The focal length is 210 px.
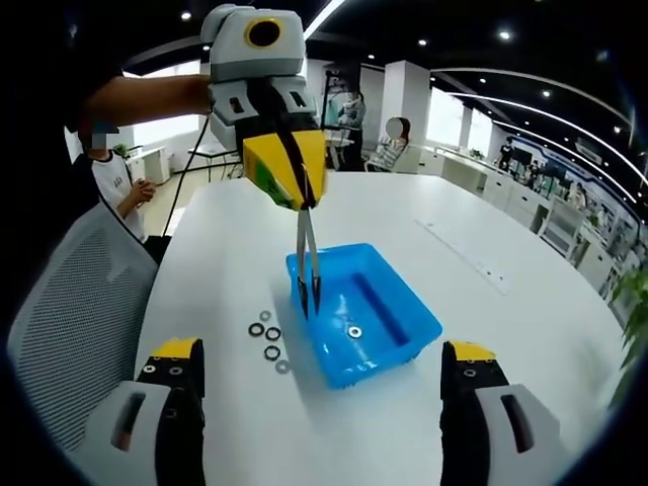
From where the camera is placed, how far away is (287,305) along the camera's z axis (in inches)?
10.44

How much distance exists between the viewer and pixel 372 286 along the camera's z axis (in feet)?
0.960

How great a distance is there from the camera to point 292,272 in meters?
0.248

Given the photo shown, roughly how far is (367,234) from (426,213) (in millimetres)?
254

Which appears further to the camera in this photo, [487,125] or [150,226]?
[487,125]

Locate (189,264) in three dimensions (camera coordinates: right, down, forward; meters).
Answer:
(-0.230, 0.029, 0.310)

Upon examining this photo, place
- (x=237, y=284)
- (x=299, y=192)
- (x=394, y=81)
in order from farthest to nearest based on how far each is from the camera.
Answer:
1. (x=394, y=81)
2. (x=237, y=284)
3. (x=299, y=192)

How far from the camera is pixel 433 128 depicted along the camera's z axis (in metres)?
4.045

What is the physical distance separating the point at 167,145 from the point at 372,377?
4833 millimetres

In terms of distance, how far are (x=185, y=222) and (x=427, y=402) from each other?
560mm

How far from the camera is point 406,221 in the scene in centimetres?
50.1

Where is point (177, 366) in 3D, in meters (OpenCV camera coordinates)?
(-0.064, 0.052, 0.066)

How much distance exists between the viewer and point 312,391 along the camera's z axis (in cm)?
17.3

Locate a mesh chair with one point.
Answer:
(81,305)

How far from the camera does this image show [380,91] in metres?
3.600

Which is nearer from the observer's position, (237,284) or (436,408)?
(436,408)

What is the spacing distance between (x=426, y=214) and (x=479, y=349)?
0.542 metres

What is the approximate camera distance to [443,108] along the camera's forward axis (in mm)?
3860
